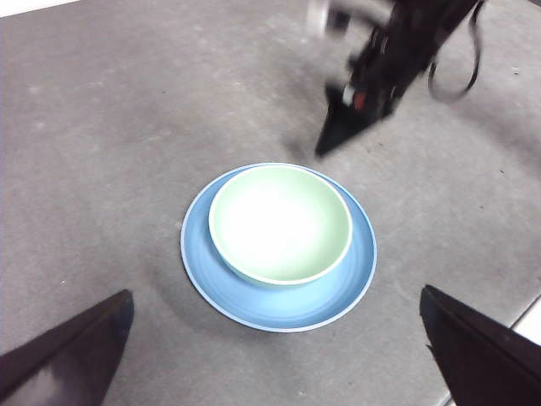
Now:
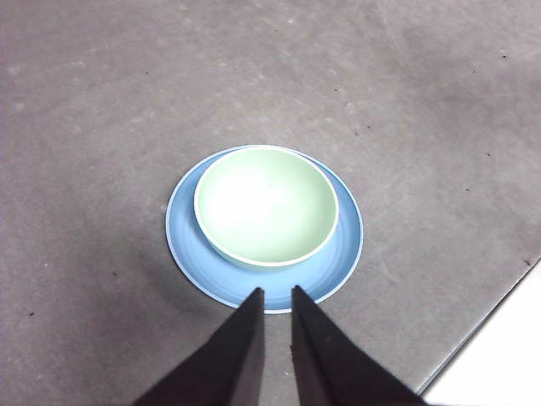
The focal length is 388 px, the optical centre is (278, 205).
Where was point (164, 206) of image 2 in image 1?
[179, 224]
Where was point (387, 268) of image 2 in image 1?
[401, 287]
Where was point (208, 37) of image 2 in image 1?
[222, 57]
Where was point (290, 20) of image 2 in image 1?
[303, 40]
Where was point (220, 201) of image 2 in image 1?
[234, 219]
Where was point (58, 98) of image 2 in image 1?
[78, 117]
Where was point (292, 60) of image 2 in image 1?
[304, 79]
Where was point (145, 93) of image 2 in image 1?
[161, 112]
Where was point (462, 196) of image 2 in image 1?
[476, 214]
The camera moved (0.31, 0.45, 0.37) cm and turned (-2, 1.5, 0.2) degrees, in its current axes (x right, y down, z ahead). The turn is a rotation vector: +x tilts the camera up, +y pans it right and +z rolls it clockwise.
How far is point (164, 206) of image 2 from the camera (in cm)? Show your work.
In image 1: (179, 224)
Lens distortion: small
Without the rotation = (179, 224) rotated by (2, -1.5, -0.2) degrees = (168, 211)
Shift in y = 211 - 206 = 5 px, too small to triangulate
Estimated depth ≈ 42.2 cm
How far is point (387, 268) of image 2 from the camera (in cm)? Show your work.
In image 1: (401, 287)
Lens distortion: small
Without the rotation = (401, 287) rotated by (2, -1.5, -0.2) degrees = (389, 272)
Shift in y = 272 - 268 = 4 px, too small to triangulate
Estimated depth ≈ 41.1 cm
